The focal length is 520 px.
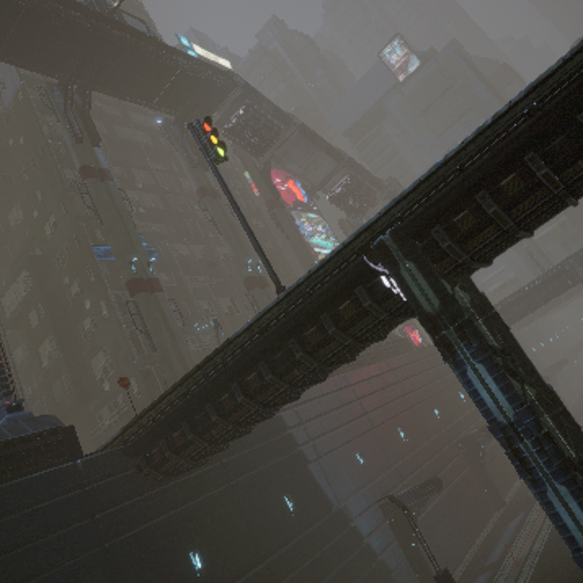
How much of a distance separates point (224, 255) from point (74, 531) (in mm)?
36752

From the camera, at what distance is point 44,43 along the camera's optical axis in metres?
32.5

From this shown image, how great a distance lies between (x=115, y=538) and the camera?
18133 millimetres

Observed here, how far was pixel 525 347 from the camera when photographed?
217 feet

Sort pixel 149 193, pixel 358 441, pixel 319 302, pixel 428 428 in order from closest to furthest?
pixel 319 302 < pixel 358 441 < pixel 428 428 < pixel 149 193

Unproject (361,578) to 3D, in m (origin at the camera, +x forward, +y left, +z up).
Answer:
(24.51, -3.15, -12.58)

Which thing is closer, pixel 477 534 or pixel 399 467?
pixel 399 467

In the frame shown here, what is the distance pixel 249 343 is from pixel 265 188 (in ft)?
120

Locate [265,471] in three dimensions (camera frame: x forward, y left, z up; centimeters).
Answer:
(2405, 112, -779)

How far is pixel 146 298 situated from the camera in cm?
3118

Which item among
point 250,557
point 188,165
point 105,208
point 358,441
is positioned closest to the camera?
point 250,557

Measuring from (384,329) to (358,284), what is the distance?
1.92 m

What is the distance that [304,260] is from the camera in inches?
1890

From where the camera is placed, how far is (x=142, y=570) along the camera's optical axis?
18190mm

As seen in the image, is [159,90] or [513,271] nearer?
[159,90]

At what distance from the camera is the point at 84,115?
36318 millimetres

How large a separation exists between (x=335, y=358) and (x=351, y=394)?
1751 centimetres

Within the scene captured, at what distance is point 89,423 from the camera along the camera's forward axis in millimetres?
38240

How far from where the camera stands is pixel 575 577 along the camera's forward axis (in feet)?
67.8

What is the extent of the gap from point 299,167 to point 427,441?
97.3ft

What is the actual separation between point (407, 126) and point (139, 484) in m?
68.4

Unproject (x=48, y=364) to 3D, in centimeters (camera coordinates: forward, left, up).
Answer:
(3830, 1731, -502)

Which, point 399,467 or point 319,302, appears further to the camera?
point 399,467
